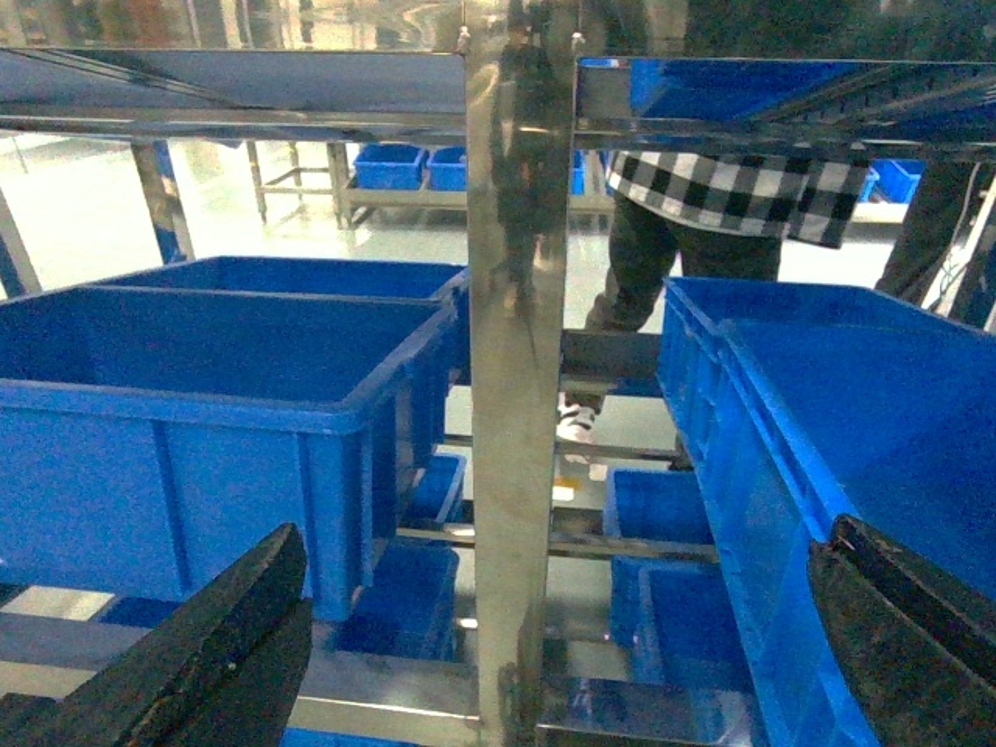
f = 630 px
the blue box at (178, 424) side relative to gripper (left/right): left
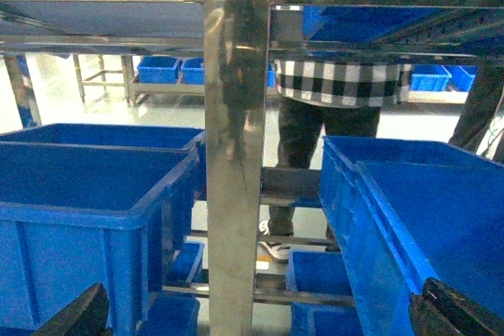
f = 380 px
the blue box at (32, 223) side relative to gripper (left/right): left
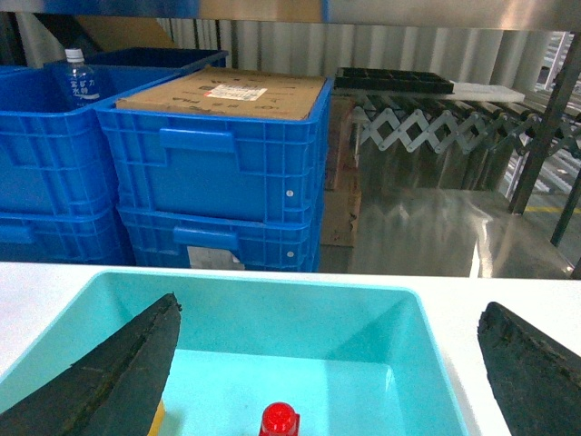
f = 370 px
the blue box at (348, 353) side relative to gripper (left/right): right
